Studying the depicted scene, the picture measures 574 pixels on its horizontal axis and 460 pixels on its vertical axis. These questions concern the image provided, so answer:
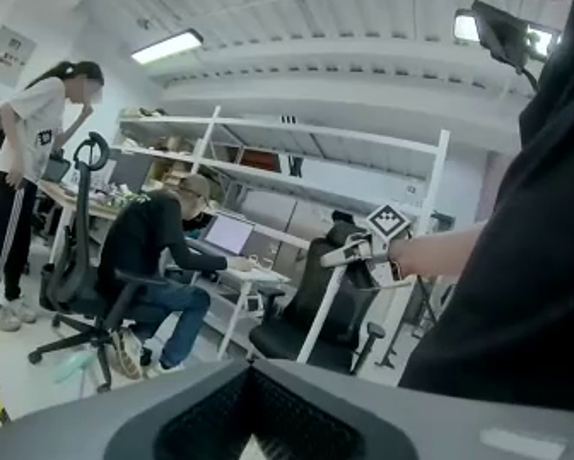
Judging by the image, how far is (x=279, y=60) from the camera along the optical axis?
2.641 metres

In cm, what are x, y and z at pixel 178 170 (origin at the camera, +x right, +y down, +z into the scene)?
(-115.0, -65.6, 257.2)

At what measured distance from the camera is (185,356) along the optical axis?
127.2 centimetres

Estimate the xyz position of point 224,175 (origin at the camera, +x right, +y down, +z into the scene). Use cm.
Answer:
(-67.3, -60.7, 273.6)

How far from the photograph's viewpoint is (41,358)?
837 mm

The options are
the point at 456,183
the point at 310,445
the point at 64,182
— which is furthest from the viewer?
the point at 456,183

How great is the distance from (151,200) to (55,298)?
0.654 meters

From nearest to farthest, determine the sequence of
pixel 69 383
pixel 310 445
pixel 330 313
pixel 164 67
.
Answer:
pixel 310 445, pixel 69 383, pixel 330 313, pixel 164 67

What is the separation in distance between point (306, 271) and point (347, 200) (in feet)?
2.079

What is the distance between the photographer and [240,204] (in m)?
4.140

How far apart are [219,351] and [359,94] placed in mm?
2638

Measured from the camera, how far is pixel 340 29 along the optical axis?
2.060 m

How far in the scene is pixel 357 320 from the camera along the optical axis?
4.833 feet

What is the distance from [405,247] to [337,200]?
162.4cm

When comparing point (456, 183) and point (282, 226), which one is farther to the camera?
point (456, 183)

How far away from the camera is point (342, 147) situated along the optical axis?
7.040 ft

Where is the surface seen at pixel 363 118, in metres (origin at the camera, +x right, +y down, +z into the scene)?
(0.868, -1.233, 2.773)

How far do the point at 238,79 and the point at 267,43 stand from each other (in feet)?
2.770

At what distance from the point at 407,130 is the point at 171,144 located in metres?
2.794

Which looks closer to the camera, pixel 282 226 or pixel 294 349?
pixel 294 349

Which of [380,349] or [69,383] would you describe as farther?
[380,349]

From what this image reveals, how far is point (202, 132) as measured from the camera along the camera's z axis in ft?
9.160

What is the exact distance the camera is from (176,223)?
114.8 centimetres
